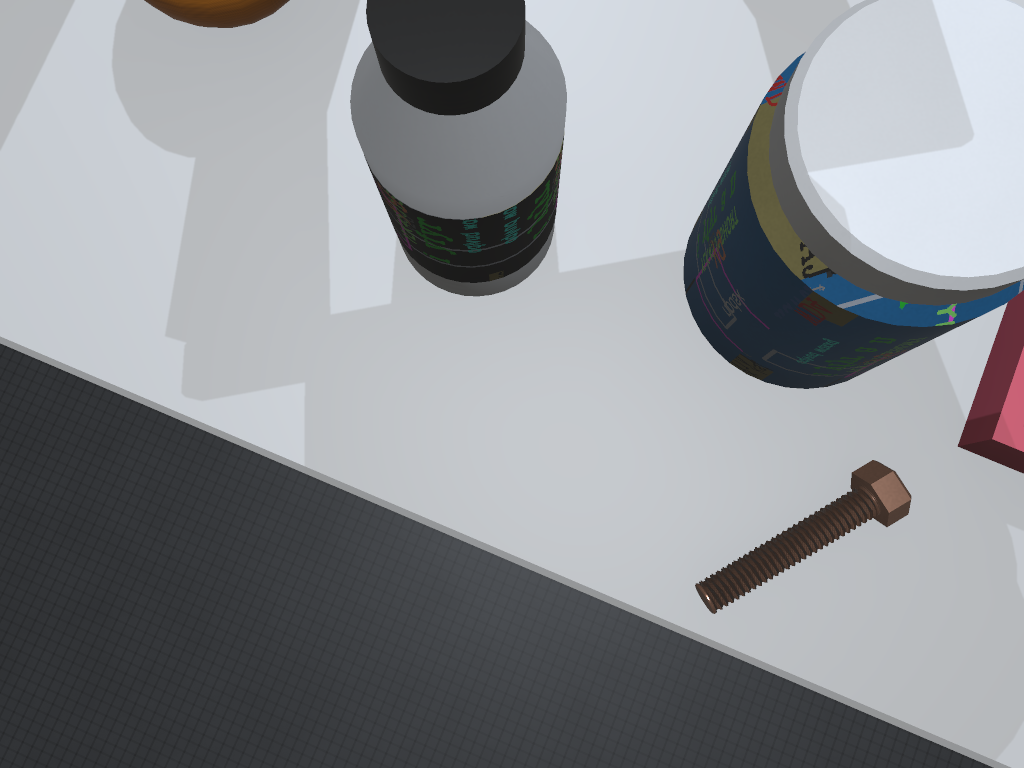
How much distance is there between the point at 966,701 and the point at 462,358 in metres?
0.175

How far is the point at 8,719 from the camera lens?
92.6cm

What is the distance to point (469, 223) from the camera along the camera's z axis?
21.2 centimetres

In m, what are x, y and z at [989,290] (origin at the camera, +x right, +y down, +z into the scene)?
(0.092, -0.018, 0.172)

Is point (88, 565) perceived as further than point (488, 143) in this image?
Yes

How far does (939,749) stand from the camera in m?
0.910

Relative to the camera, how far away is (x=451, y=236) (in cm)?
22.1

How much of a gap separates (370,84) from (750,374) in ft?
0.453

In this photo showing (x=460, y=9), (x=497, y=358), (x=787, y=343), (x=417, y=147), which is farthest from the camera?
(x=497, y=358)

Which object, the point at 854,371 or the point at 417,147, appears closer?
the point at 417,147

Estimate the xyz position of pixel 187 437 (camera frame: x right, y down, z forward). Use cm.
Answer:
(-35.4, 5.8, 97.4)

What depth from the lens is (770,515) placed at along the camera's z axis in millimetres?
263

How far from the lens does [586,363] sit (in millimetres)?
271

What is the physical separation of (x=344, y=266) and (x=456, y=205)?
0.087m

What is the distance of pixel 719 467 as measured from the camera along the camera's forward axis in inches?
10.45

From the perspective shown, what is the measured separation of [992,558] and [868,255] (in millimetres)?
138

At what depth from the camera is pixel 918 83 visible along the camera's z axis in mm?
174
